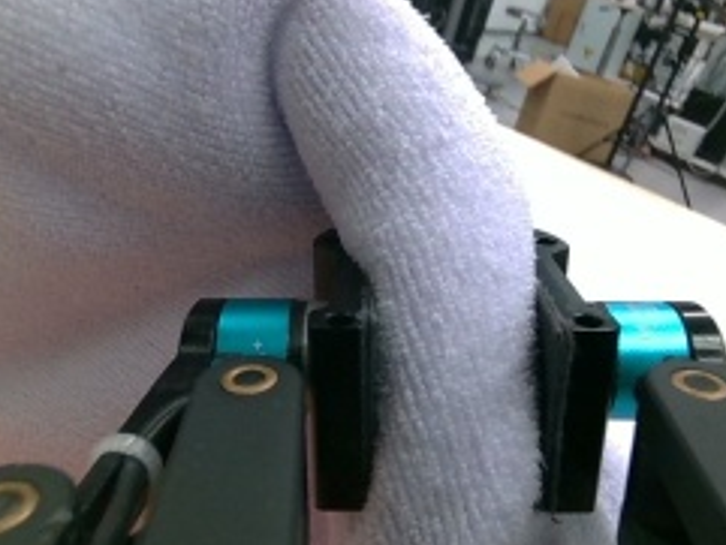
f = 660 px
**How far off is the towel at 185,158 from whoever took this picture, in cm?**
The towel at 185,158 sits about 8.8 centimetres away.

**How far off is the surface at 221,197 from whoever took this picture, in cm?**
The surface at 221,197 sits about 9.2 centimetres away.

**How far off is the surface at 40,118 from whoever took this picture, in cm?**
The surface at 40,118 sits about 8.7 centimetres away.

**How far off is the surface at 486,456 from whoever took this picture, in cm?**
The surface at 486,456 sits about 7.9 centimetres away.

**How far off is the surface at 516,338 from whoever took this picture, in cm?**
The surface at 516,338 sits about 8.2 centimetres away.

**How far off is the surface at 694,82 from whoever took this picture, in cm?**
The surface at 694,82 sits about 339.7 centimetres away.

